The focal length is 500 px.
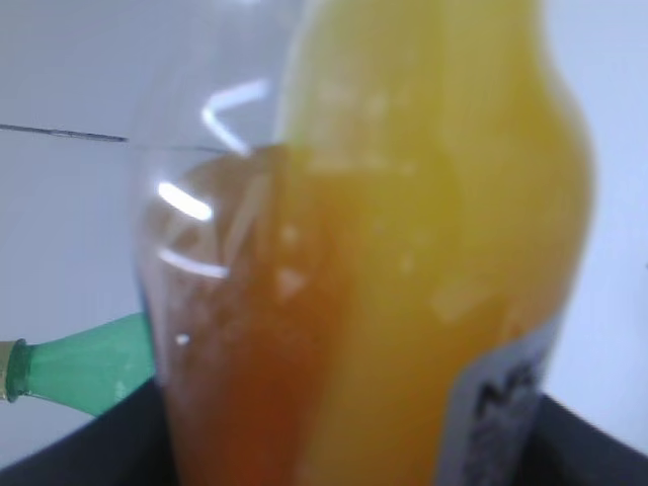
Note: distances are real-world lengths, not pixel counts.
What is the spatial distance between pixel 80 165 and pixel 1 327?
0.462 feet

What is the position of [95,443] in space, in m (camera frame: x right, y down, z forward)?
(-0.033, 0.030, 0.071)

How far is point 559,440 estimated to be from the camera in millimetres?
72

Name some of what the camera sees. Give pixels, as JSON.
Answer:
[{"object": "bottle", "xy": [405, 262]}]

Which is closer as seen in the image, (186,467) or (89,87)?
(186,467)

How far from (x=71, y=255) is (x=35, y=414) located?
159mm

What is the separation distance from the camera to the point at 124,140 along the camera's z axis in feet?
1.112

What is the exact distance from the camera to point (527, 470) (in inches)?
2.74

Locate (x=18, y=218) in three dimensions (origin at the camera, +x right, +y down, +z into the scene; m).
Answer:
(-0.213, -0.007, 0.347)

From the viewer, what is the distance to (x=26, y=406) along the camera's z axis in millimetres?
408

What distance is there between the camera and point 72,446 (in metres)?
0.070

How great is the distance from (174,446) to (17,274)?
0.346 m

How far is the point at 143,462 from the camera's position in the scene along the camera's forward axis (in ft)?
0.219

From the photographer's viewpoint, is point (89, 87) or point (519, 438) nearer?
point (519, 438)

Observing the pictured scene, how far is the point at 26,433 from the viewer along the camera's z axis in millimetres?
416

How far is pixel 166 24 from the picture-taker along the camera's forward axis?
1.057 feet

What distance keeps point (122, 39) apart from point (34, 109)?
0.239 ft
